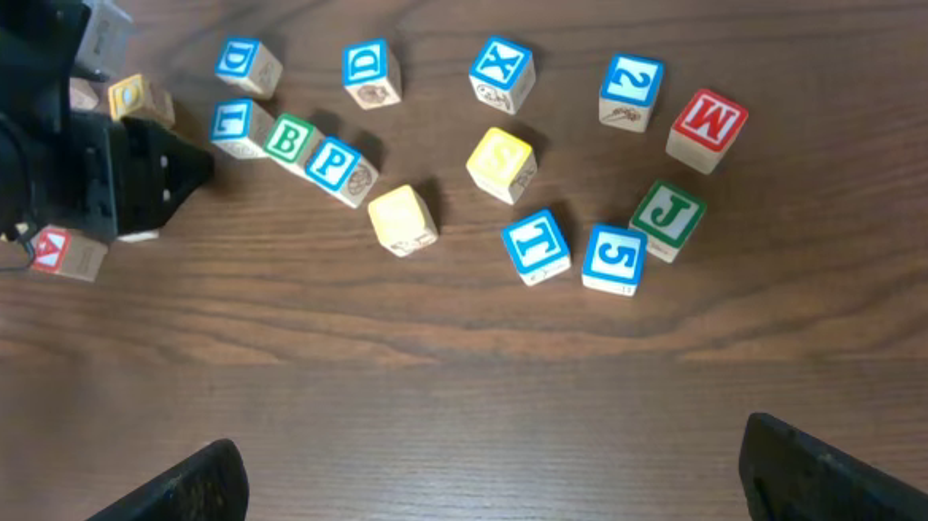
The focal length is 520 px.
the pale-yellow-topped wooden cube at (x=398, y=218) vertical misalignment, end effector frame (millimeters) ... down by 22
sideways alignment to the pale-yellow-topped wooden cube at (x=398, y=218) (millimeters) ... left by 49
